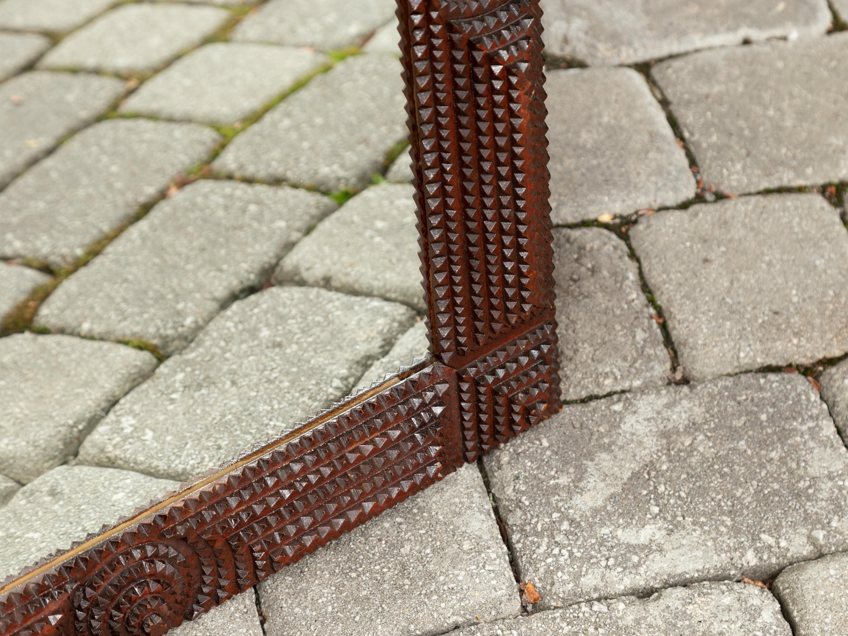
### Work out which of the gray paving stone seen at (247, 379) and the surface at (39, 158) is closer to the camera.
the gray paving stone seen at (247, 379)

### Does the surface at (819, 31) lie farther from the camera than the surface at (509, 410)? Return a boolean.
true

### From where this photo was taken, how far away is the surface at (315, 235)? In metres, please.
0.779 metres

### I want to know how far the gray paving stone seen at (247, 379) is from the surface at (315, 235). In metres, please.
0.119 metres

